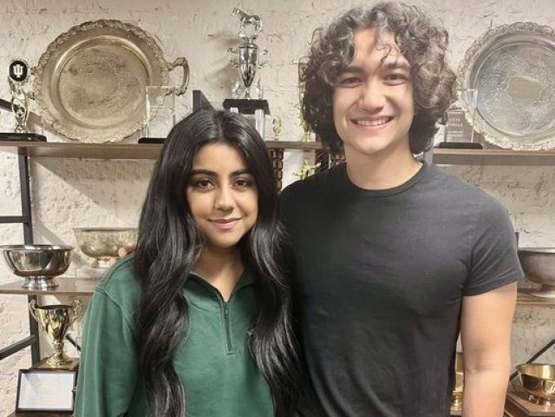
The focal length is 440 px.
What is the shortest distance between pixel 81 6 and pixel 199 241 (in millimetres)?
1291

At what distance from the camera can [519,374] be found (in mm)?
1576

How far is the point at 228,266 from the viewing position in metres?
0.91

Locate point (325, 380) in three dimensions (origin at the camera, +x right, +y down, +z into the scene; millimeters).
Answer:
(96, 342, 870)

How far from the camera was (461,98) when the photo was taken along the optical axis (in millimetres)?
1472

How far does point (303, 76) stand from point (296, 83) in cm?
45

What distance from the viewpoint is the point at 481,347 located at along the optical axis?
834 millimetres

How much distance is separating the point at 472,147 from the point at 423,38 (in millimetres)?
666

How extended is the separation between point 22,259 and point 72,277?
297 millimetres

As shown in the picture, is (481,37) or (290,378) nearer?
(290,378)

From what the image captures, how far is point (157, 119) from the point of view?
5.38ft

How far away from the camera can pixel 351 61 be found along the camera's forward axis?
82cm

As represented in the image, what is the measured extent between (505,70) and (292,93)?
74cm

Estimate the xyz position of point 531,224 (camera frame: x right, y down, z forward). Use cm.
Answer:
(96, 6, 166)

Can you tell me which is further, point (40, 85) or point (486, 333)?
point (40, 85)

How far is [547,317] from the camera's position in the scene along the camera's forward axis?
1685 millimetres

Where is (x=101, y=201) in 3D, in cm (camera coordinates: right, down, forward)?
(-67, -2, 168)

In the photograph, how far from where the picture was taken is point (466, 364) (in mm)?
863

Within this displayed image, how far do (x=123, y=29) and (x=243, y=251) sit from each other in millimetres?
1088

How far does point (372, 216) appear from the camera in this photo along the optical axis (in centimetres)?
86

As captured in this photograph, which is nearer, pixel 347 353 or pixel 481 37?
pixel 347 353
